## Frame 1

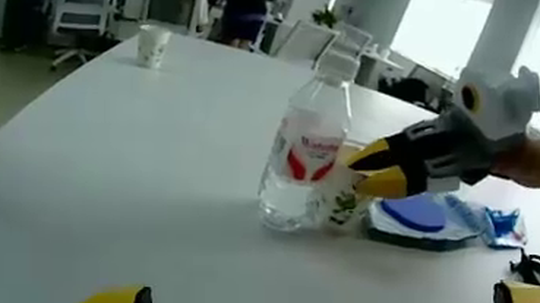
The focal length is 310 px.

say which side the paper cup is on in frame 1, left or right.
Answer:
Left.
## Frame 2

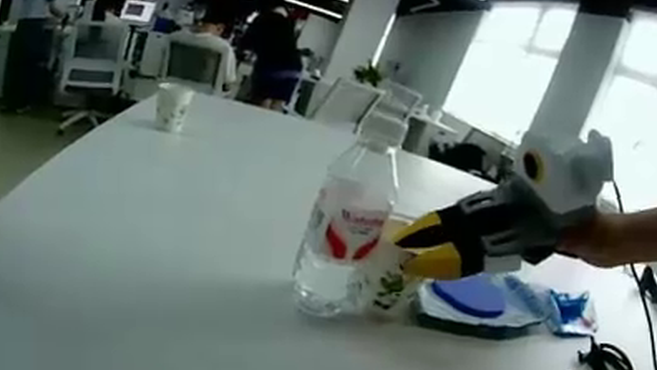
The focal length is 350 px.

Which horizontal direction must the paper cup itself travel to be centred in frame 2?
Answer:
Right.
